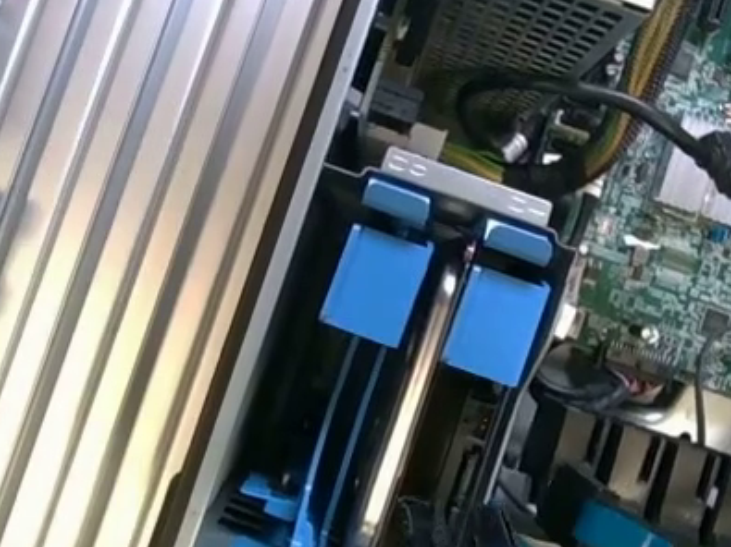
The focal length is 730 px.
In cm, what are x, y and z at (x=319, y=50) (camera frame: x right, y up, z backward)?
(-2.2, 10.6, -34.4)

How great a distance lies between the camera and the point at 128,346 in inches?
13.49

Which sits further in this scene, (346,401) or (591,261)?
(591,261)

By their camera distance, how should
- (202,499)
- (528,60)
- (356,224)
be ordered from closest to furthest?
(202,499), (356,224), (528,60)

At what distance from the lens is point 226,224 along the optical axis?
344 millimetres

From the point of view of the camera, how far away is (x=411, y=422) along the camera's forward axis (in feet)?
0.616

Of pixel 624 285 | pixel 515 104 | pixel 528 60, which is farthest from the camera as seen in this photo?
pixel 624 285

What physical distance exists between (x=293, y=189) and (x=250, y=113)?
0.187m

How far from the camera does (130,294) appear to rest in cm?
34.3

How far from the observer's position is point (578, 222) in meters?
0.267

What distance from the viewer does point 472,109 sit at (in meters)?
0.290

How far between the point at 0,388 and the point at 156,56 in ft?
0.558

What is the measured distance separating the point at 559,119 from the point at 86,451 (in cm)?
26.2

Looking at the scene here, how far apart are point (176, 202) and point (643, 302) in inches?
8.60

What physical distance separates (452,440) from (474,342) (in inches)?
1.03

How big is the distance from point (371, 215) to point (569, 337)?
6.23 inches

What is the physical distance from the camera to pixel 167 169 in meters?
0.344

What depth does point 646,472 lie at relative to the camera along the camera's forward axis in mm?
246

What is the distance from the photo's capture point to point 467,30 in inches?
8.95

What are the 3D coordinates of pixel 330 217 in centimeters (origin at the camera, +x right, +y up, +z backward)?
(-0.9, 1.5, -19.0)

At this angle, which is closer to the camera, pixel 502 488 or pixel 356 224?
pixel 356 224

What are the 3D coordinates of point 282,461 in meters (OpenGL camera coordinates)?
(-0.025, -0.057, -0.224)

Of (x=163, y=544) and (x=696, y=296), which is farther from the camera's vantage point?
(x=696, y=296)
